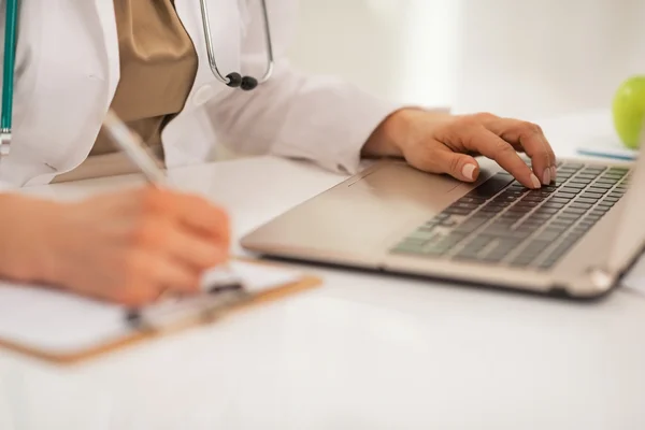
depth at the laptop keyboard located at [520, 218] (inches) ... 36.7
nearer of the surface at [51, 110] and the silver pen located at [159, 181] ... silver pen located at [159, 181]
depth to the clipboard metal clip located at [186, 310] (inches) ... 30.8
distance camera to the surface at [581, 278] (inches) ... 31.8
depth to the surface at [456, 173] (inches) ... 42.7
